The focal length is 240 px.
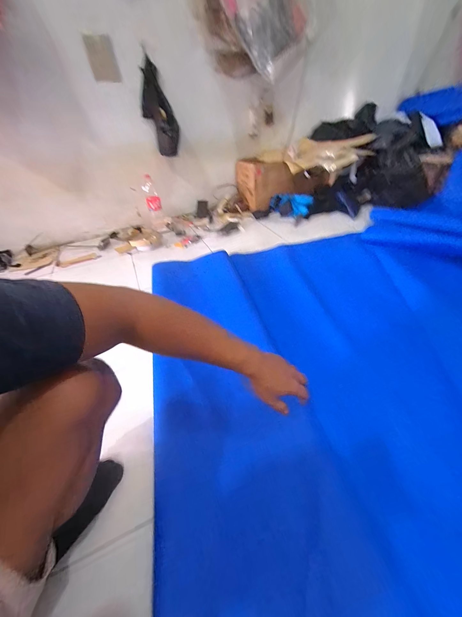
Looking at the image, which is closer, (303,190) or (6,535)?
(6,535)

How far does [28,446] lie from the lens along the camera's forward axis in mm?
245

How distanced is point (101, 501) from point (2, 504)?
0.321 m

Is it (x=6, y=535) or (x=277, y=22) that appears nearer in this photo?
(x=6, y=535)

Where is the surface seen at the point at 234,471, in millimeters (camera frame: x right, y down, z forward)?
(13, 570, 837)

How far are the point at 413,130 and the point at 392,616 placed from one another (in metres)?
2.170

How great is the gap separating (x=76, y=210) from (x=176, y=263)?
0.836 metres

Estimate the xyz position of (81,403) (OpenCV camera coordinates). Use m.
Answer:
(-0.165, 0.104, 0.262)

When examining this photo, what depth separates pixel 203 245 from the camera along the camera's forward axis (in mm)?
1365

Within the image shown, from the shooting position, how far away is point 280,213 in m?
1.551

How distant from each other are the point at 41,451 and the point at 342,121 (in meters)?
2.390

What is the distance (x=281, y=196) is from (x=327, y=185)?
29.9 centimetres

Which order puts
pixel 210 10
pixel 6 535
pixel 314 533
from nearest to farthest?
1. pixel 6 535
2. pixel 314 533
3. pixel 210 10

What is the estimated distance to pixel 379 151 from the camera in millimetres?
1454

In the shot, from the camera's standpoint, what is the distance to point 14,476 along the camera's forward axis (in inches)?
9.48

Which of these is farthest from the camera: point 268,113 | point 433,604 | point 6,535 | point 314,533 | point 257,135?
point 257,135

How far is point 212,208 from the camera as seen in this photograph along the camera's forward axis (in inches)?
67.37

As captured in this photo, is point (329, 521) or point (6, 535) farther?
point (329, 521)

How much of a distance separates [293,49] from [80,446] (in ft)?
6.272

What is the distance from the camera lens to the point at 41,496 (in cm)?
24.9

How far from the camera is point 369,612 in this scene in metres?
0.542

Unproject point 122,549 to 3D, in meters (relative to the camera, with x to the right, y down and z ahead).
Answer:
(-0.199, 0.440, 0.437)

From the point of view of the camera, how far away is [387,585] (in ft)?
1.908
